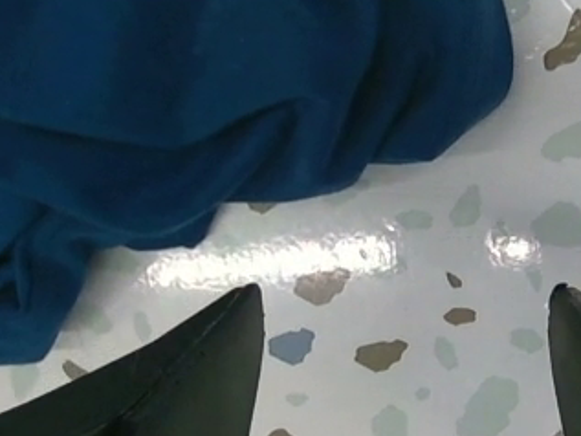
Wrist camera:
Kindly provide the distance between the spot at [378, 284] and the spot at [361, 383]. I need it in cm.
3.8 cm
Kindly provide the distance between the spot at [132, 259] and the spot at [136, 226]. I need it in cm.
6.9 cm
Kindly provide the distance between the spot at [167, 110] and the spot at [209, 228]. I need it in cm.
7.7 cm
How much further from the lens than the spot at [167, 110] is the spot at [361, 383]? I need it in cm.
6.6 cm
Tell me the distance from the camera to the spot at [209, 228]. I need it in cm.
25.5 cm
